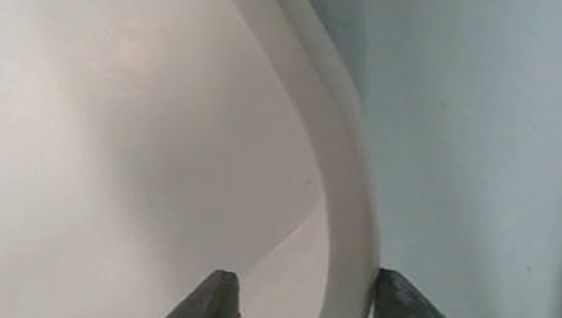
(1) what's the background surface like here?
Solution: plain pale blue-grey surface
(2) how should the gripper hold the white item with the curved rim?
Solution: Pinch the rim between the two fingers and keep it level as you lift.
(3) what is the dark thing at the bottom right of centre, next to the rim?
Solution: It's the tip of one of the gripper's dark fingers.
(4) For this image, determine the depth of the point at [282, 22].
Solution: around 0.195 m
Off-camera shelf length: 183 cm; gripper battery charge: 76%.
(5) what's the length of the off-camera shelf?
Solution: The off-camera shelf is 183 cm long.
(6) From the surface at [244, 109], how far is the surface at [412, 168]?
Solution: around 0.052 m
